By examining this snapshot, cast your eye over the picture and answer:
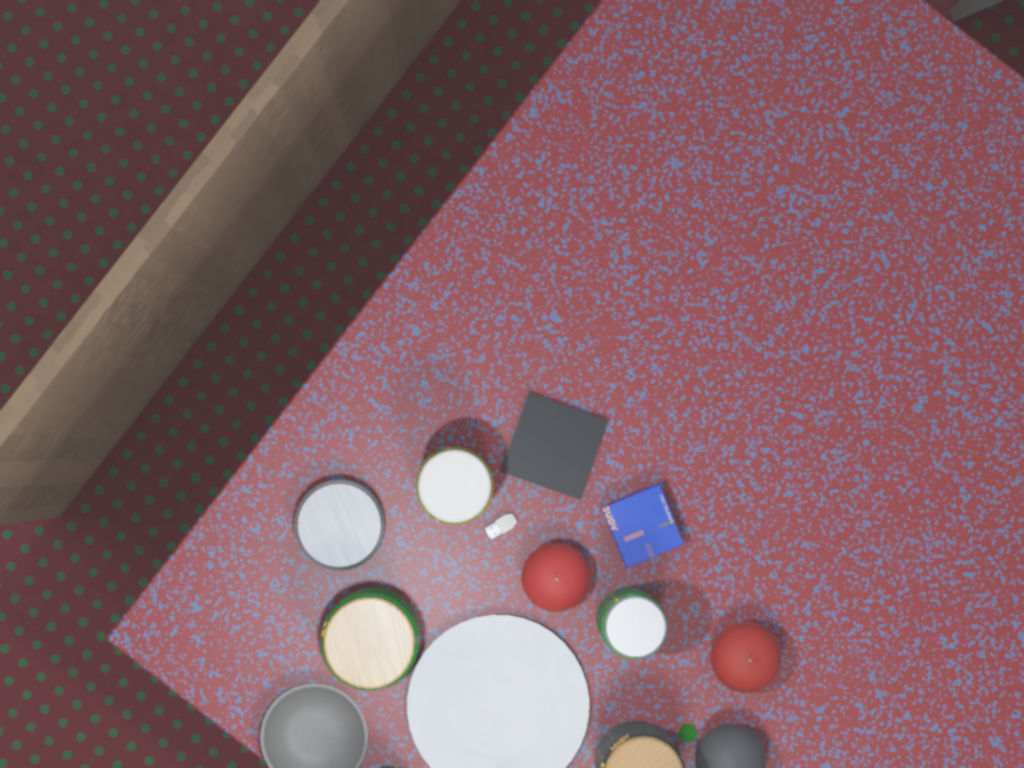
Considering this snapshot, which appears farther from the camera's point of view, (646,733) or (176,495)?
(176,495)

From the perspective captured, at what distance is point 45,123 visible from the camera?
356.3 cm

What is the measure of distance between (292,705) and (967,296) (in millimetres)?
747

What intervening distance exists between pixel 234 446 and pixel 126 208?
31.3 centimetres

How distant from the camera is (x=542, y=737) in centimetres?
281.1

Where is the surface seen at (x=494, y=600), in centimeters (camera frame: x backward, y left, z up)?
(-281.9, 1.7, -20.5)

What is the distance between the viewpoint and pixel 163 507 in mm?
3554

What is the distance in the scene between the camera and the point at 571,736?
2802 mm

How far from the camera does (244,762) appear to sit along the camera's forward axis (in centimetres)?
354.8

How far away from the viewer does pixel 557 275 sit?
9.275 ft

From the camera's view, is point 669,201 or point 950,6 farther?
point 950,6

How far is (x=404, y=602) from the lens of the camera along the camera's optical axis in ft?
9.083

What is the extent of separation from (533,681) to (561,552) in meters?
0.134

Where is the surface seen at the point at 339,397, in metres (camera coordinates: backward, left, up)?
(-2.822, 0.163, -0.013)

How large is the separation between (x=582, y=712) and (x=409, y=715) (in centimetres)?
16.3

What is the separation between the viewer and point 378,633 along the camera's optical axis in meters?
2.684

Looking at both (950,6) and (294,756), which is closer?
(294,756)
